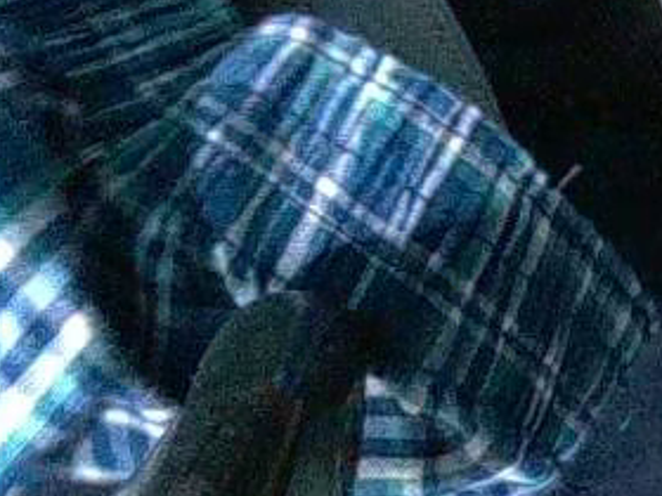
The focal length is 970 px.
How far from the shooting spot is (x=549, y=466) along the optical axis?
123mm

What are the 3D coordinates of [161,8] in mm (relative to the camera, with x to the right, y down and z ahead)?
(-26, -38, 162)

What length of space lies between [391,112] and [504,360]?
3.8 centimetres

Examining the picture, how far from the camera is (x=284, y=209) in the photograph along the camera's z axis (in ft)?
0.434

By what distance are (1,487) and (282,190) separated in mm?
50

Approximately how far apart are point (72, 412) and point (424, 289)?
45mm

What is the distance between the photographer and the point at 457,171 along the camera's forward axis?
0.430 feet

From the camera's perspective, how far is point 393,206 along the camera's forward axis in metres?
0.130

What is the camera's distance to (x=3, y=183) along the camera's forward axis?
130mm

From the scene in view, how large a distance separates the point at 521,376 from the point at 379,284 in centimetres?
2.2

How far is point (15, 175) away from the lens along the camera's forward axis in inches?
5.19

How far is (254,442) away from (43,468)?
5.8 cm

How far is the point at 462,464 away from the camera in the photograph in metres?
0.122

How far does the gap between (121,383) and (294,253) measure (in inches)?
1.05

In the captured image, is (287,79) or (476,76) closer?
(287,79)

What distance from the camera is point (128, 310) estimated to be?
129 mm

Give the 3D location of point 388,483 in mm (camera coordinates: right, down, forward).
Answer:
(8, 31, 125)

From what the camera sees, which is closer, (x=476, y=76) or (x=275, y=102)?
(x=275, y=102)

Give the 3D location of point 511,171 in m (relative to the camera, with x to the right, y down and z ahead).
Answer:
(0.025, -0.011, 0.131)

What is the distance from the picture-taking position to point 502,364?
12.4 centimetres
